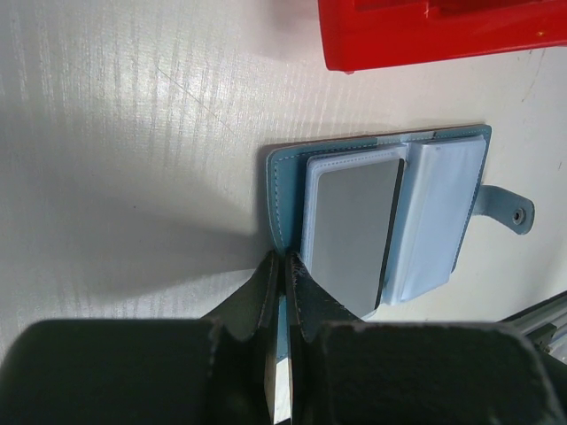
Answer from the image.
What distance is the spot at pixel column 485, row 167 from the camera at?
22 centimetres.
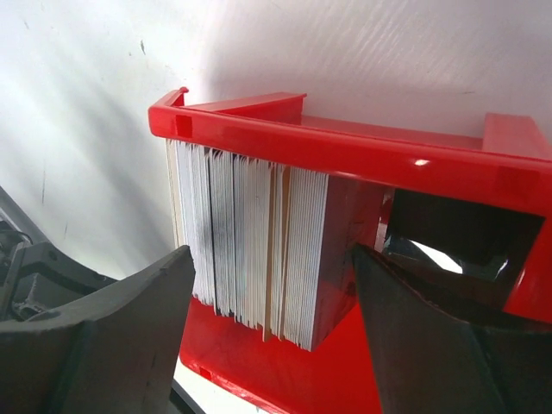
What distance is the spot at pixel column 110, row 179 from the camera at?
27 centimetres.
